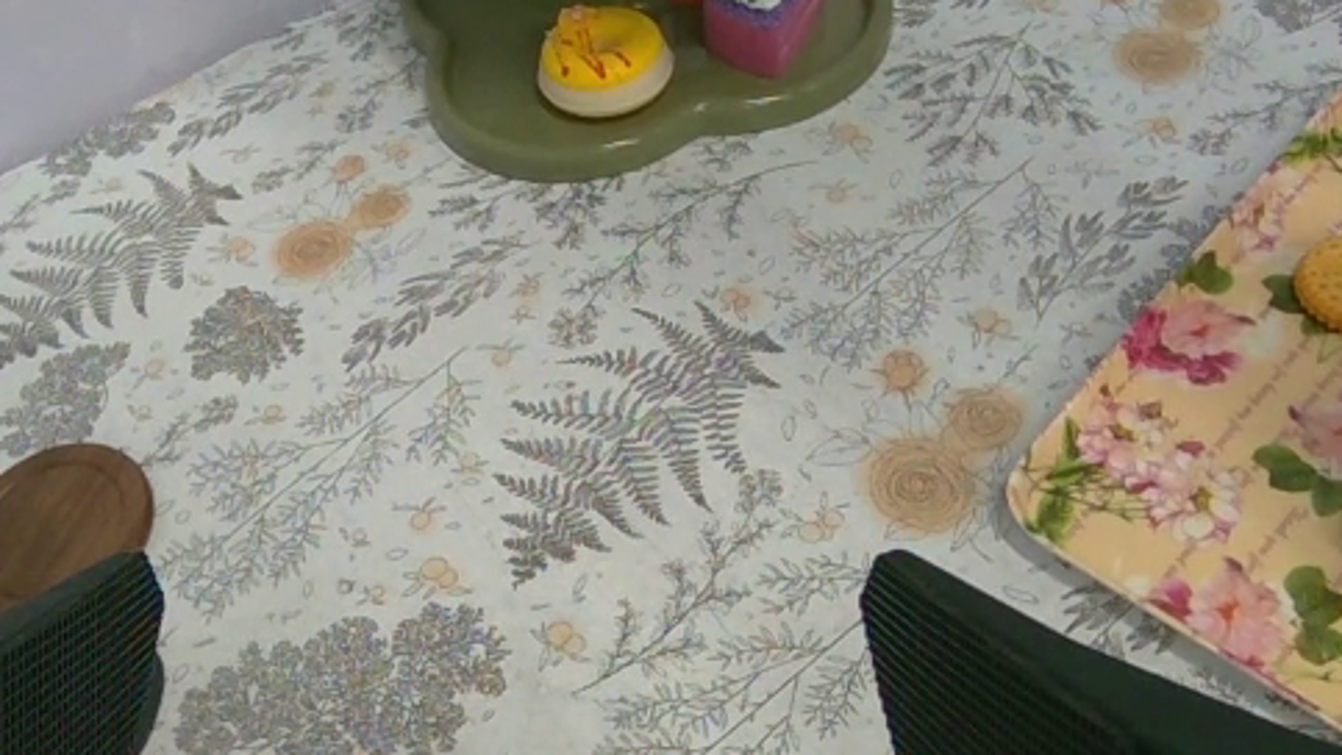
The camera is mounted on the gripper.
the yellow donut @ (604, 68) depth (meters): 0.595
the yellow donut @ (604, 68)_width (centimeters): 6.7
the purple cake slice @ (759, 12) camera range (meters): 0.591
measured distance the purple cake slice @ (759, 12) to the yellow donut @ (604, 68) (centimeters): 8.2
